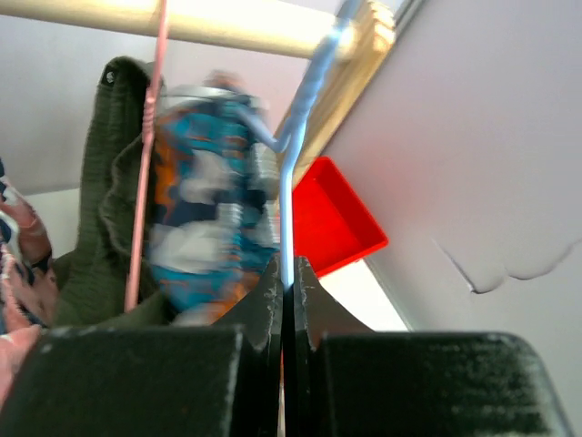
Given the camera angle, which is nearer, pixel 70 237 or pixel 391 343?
pixel 391 343

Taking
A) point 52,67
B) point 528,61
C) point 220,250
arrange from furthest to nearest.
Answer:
1. point 528,61
2. point 52,67
3. point 220,250

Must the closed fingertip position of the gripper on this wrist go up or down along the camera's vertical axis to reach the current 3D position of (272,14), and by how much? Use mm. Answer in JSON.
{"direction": "up", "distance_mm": 143}

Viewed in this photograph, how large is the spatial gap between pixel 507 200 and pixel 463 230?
114 mm

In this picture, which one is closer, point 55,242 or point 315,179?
point 55,242

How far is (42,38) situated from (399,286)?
0.875 meters

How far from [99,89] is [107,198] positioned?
10.4 centimetres

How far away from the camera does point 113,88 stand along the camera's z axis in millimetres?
325

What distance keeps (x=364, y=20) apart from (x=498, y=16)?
0.570 metres

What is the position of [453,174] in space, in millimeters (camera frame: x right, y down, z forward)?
(358, -105, 764)

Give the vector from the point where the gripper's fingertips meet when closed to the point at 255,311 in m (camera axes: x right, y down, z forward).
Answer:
(-0.006, 0.004, -0.063)

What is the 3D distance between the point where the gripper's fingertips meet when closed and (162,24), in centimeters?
13.9

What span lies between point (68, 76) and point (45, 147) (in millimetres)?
151

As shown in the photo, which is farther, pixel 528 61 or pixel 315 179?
pixel 315 179

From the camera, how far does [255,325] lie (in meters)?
0.078

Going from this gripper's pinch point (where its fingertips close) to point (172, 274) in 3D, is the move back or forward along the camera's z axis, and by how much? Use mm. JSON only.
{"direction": "forward", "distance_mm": 77}

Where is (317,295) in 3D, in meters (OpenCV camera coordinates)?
(0.008, 0.020, 0.099)

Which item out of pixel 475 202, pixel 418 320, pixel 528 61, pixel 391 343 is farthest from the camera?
pixel 418 320

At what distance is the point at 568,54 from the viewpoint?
0.568 m

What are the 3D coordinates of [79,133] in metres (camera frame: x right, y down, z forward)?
(-0.362, -0.154, 0.611)

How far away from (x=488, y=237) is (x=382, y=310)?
0.956 feet

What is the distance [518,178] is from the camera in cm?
66.5

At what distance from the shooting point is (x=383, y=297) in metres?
0.878

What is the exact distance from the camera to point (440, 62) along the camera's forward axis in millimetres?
735

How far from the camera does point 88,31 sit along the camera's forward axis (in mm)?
480

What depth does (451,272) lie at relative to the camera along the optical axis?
0.809 metres

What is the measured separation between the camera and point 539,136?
2.047ft
